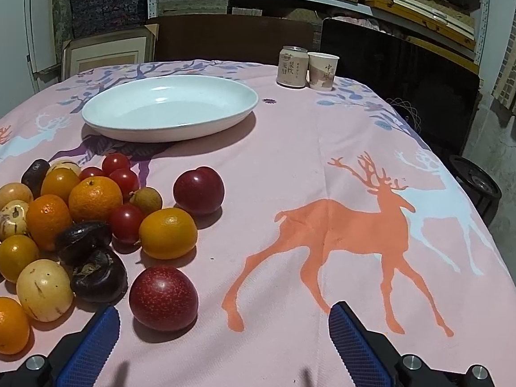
How much distance separates the camera from the paper cup at pixel 321,65?
(a) 102 mm
(b) 490 mm
(c) 47 mm
(d) 224 mm
Answer: (b)
Before I pick it up, is the speckled dark red fruit at pixel 162,296 wider than 70 mm?
(a) No
(b) Yes
Answer: (a)
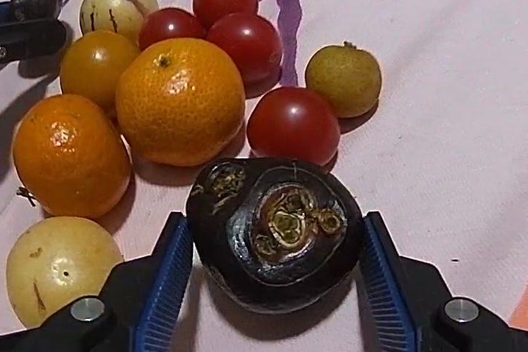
How much distance separates the camera from the shrivelled dark brown fruit at pixel 275,227?
(a) 75 mm
(b) 227 mm
(c) 108 mm
(d) 157 mm
Answer: (c)
Before I pick it up, is the small orange at pixel 182,97 wider than 20 mm?
(a) No
(b) Yes
Answer: (b)
